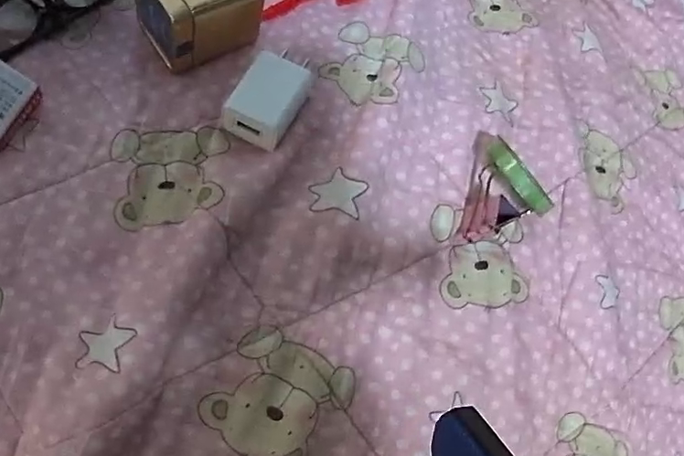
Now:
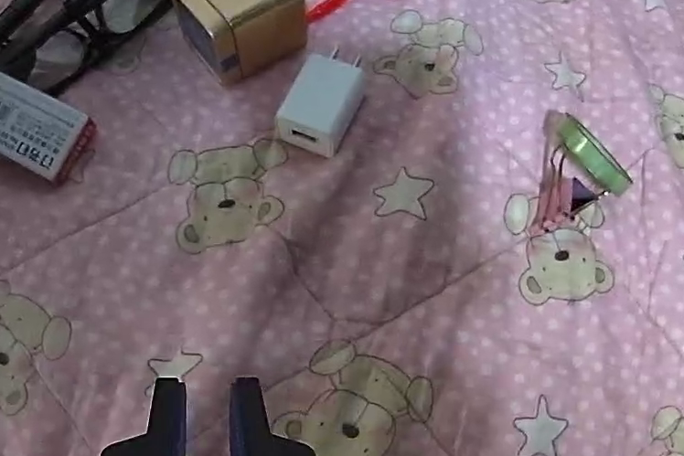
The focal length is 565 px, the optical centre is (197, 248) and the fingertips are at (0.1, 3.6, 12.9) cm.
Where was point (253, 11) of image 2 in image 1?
[216, 2]
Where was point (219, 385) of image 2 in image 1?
[151, 361]
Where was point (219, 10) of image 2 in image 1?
out of view
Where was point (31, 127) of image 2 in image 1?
out of view
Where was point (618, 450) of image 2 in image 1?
[526, 449]
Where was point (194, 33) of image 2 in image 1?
[150, 16]
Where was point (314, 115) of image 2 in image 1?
[261, 109]
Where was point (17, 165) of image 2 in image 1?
out of view
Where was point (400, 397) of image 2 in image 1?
[323, 384]
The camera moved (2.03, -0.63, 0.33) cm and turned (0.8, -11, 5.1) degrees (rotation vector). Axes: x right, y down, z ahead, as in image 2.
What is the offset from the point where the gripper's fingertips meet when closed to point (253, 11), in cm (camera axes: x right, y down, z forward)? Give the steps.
Same point in image 1: (216, 2)
Lens distortion: too large to triangulate
Estimated depth ~ 24.6 cm
Right of the camera ~ 2.6 cm
Down from the camera ~ -11.1 cm
Offset = (right, down, depth) - fingertips = (2.6, -11.1, 24.6) - (0.1, 3.6, 12.9) = (2.5, -14.7, 11.7) cm
Would the fingertips close on that exact spot? no
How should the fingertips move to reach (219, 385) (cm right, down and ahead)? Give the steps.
Same point in image 1: (151, 361)
Lens distortion: small
Without the rotation = (151, 361) rotated by (-0.8, 11, -5.1) degrees = (270, 369)
Disparity in x = 270 - 219 = 51 px
Pixels from centre = 270 - 197 = 73 px
Depth = (focal length * move right - pixels from centre * move ahead) / disparity = (565 * 2.03 - 73 * 0.33) / 51 = (1146.95 - 24.09) / 51 = 1122.86 / 51 = 22.0 cm
Right of the camera = (x - centre x) * depth / focal length = (219 - 197) * 22.0 / 565 = 0.9 cm
Down from the camera = (y - centre y) * depth / focal length = (385 - 248) * 22.0 / 565 = 5.3 cm
Offset = (right, down, depth) - fingertips = (0.9, 5.3, 22.0) - (0.1, 3.6, 12.9) = (0.8, 1.7, 9.1) cm
Would the fingertips close on that exact spot? no
